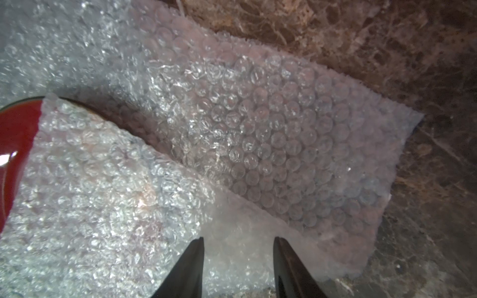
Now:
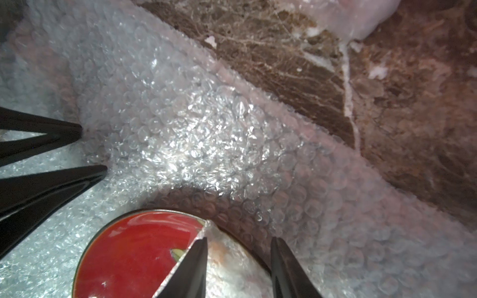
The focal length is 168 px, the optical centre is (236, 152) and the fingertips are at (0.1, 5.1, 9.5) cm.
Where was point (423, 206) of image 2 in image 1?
[235, 39]
